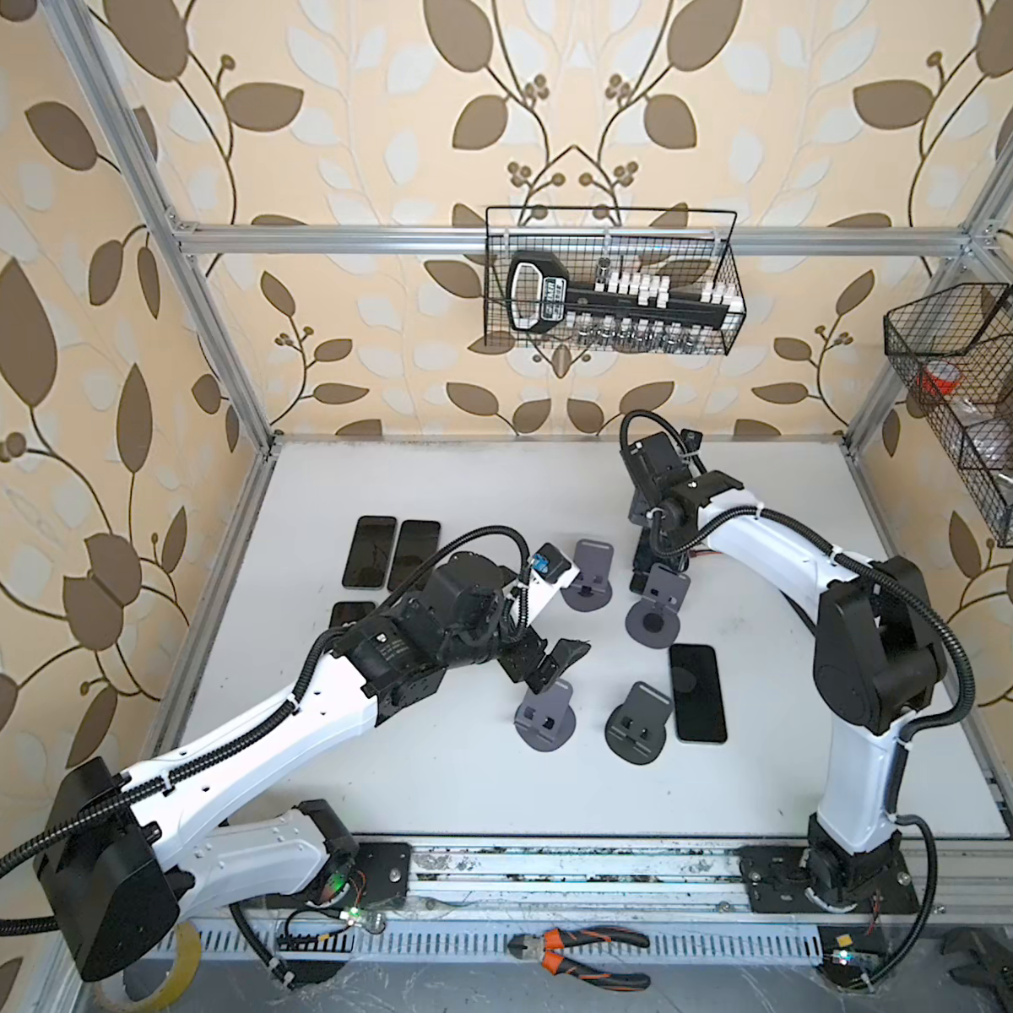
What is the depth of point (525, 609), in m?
0.625
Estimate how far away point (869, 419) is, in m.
1.195
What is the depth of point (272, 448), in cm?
125.4
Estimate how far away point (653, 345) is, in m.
0.910
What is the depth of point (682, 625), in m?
0.977
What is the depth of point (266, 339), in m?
1.101
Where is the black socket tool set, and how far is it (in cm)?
(542, 296), 86.2 cm
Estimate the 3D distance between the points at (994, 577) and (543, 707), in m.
0.693
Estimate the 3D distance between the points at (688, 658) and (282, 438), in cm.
89.1
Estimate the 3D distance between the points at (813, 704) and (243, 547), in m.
0.924
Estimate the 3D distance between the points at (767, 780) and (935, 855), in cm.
19.6
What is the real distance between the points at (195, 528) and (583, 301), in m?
0.722
